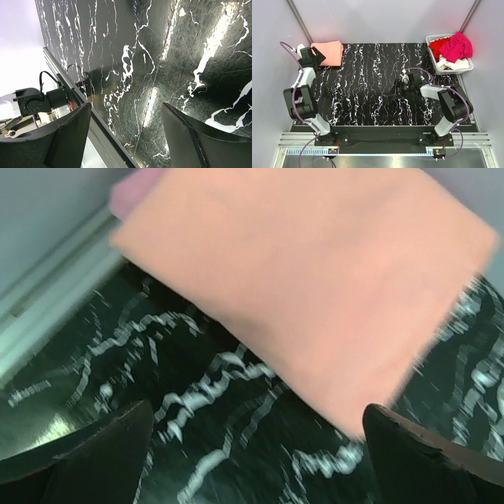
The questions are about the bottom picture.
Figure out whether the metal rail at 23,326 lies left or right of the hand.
Left, as far as I can tell.
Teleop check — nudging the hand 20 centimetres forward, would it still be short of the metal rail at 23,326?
No.
